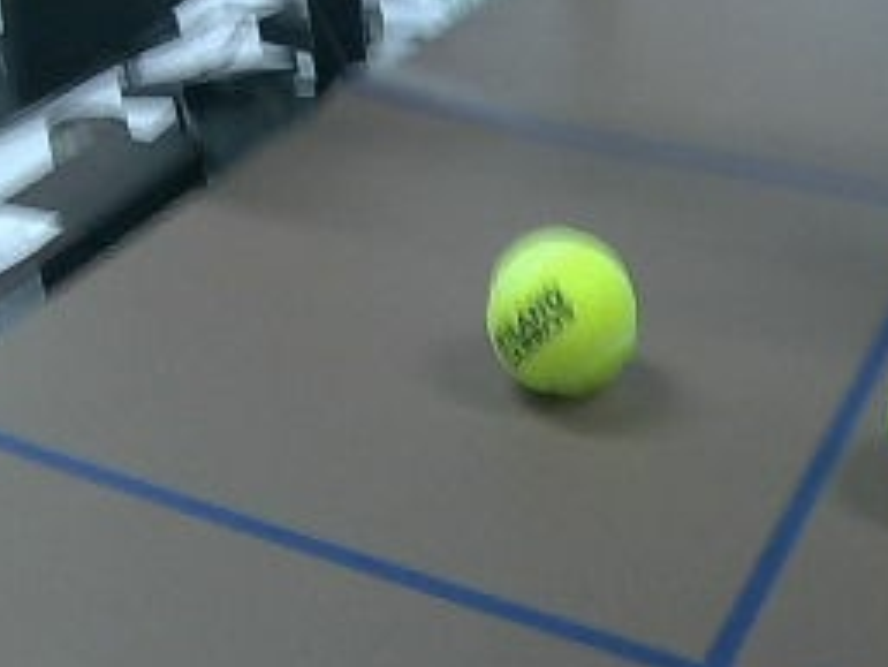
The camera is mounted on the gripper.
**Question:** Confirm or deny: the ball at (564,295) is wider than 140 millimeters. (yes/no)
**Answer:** no

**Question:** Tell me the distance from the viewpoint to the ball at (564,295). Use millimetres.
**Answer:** 702 millimeters

